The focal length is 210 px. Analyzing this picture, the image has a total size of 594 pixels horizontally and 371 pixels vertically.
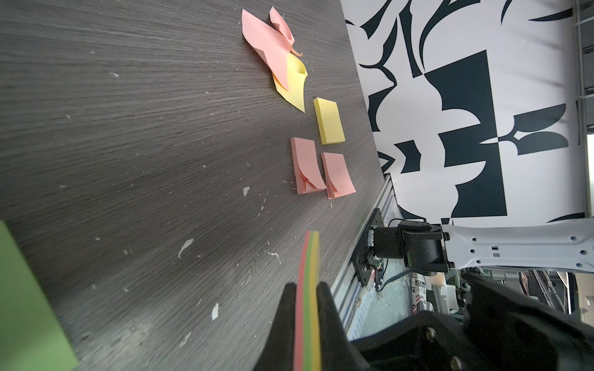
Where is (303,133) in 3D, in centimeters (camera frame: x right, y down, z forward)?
(0.2, -6.6, 32.8)

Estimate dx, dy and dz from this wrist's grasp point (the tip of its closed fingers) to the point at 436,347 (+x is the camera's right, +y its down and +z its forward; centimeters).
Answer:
(7.0, 3.3, 1.3)

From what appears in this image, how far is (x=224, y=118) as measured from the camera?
0.21 metres

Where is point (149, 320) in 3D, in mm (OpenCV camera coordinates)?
(-103, 90, 140)

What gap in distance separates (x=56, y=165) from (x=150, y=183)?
4.5cm

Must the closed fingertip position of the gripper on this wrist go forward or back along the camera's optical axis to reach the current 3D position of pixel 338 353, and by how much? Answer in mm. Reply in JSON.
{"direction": "back", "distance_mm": 36}

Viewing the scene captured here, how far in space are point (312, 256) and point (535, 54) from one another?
0.72 meters

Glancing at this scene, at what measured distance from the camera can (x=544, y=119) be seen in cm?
50.3

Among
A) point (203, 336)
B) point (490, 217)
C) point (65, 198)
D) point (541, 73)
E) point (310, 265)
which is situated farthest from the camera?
point (490, 217)

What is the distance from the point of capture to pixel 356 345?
0.11 m

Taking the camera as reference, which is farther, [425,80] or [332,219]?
[425,80]

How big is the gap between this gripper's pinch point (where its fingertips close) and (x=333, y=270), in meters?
0.27

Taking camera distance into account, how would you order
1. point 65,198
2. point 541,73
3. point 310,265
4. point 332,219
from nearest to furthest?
point 310,265, point 65,198, point 332,219, point 541,73

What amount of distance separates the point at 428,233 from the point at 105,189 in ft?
1.46

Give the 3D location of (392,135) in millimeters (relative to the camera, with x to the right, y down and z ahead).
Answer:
(300, -135, 692)

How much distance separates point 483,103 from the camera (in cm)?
55.1

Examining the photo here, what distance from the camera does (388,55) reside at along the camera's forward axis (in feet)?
2.05

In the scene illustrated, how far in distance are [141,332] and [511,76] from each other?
0.79 meters

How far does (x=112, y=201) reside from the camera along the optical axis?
133 millimetres

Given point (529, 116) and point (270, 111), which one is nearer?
point (270, 111)

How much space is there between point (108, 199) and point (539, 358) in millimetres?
225

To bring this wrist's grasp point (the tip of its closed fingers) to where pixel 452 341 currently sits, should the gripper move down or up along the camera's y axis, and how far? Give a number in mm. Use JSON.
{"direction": "down", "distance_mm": 26}

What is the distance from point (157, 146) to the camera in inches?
6.21

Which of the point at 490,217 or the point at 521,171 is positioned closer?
the point at 521,171

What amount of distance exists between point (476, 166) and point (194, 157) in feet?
2.40

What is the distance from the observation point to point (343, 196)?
41.8cm

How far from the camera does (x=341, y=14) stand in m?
0.56
